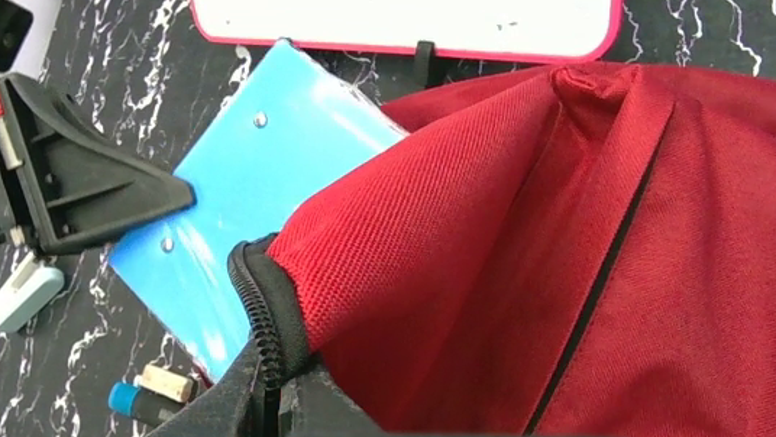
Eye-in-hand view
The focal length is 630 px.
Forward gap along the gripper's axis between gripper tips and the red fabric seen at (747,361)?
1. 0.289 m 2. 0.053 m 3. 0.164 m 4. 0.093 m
2
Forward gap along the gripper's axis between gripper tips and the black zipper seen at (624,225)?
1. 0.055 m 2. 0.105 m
2
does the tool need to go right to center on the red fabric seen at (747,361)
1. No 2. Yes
2
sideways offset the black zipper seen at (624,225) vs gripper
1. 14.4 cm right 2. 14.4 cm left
1
